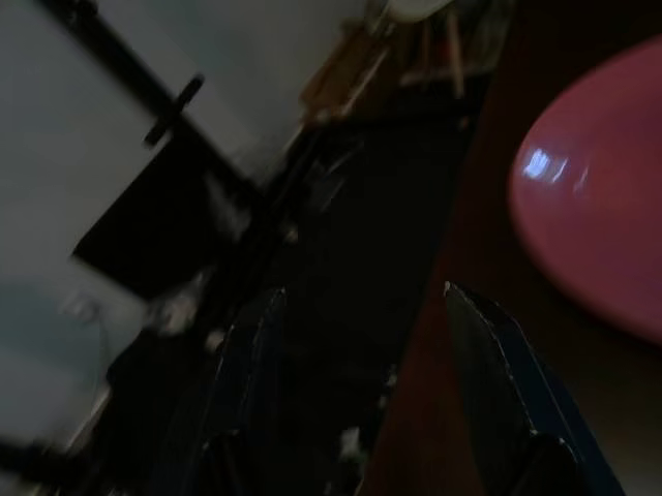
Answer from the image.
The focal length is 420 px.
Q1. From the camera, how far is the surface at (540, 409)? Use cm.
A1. 6.8 cm

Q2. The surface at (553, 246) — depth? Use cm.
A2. 21.3 cm

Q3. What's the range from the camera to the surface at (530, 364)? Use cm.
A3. 7.5 cm

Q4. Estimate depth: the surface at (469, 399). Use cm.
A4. 9.4 cm

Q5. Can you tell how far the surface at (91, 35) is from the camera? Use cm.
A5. 91.8 cm

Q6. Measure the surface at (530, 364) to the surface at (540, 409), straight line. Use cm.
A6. 0.9 cm

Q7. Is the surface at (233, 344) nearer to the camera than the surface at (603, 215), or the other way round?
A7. The surface at (233, 344)

